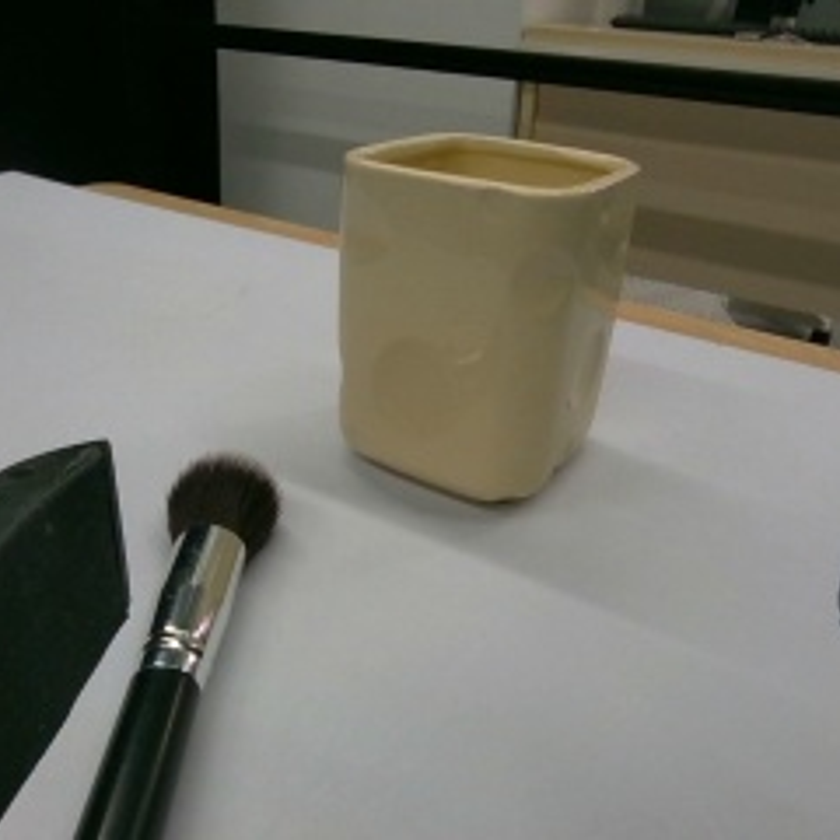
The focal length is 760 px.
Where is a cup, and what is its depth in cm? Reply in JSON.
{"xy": [484, 222], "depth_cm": 21.2}
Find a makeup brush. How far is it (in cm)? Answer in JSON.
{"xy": [222, 498], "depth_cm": 22.2}
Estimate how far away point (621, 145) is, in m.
1.396
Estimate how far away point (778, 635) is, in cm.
21.5
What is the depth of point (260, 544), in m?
0.229
